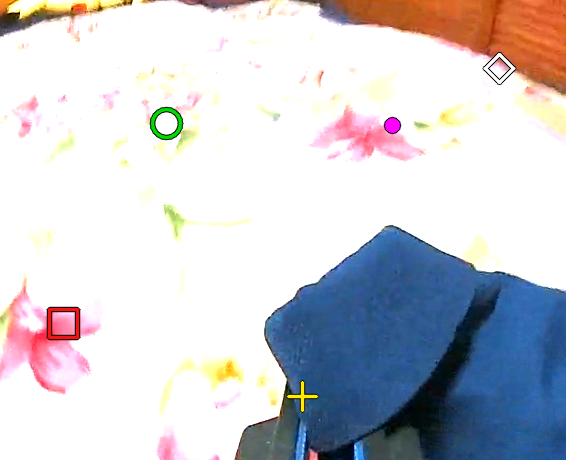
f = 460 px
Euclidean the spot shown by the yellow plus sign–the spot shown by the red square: 23.6 cm
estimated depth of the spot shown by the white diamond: 61.7 cm
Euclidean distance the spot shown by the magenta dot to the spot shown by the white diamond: 25.5 cm
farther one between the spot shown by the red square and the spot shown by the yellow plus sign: the spot shown by the red square
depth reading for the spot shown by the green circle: 53.7 cm
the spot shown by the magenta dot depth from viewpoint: 51.9 cm
